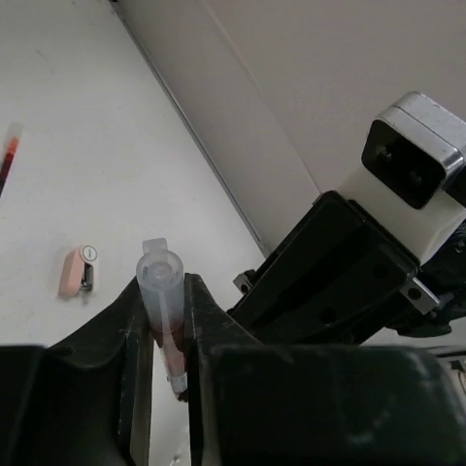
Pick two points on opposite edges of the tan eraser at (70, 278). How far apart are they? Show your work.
Real size ≈ 5.8 cm
Edge pixels: (67, 296), (77, 249)
Size in pixels = sqrt((77 - 67)^2 + (296 - 249)^2) = 48 px
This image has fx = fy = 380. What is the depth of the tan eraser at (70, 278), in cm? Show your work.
Distance from the camera = focal length * real size / size in pixels = 380 * 5.8 / 48 = 45.9 cm
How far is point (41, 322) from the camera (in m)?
0.428
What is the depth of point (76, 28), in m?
0.661
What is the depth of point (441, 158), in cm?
15.9
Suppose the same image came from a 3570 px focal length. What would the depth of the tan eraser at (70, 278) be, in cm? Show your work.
Distance from the camera = focal length * real size / size in pixels = 3570 * 5.8 / 48 = 431.4 cm
